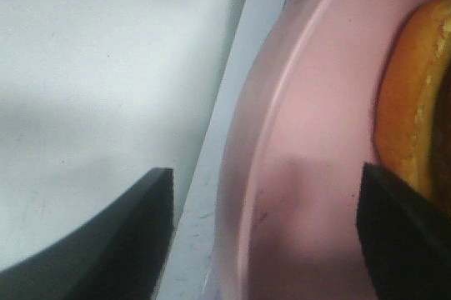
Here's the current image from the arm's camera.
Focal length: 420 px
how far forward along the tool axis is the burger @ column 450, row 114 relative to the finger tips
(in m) about 0.071 m
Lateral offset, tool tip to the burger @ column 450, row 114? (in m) 0.085 m right
